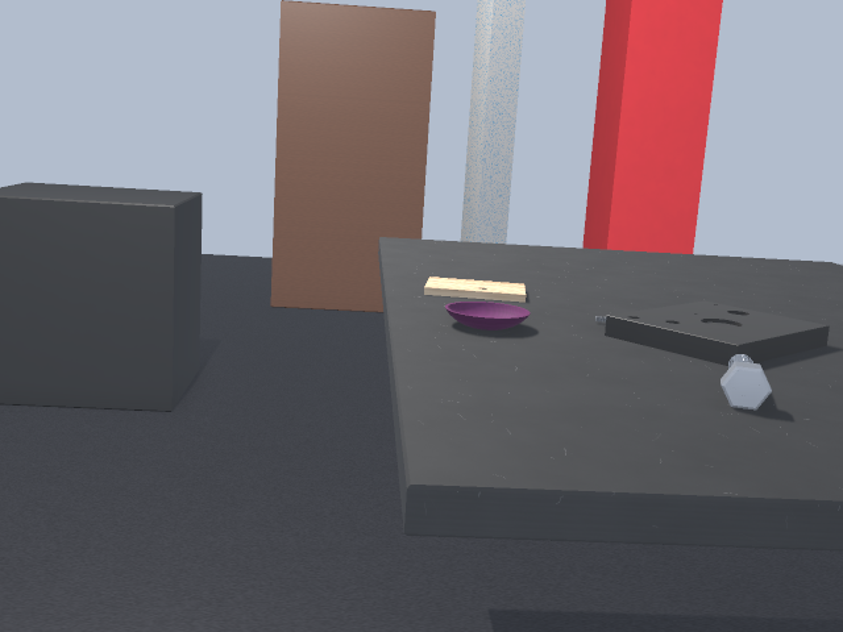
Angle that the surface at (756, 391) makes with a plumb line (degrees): 0
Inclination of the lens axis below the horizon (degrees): 11
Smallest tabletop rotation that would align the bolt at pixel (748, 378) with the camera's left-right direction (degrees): 75
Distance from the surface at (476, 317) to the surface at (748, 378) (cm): 28
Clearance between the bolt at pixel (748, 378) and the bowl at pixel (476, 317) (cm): 21
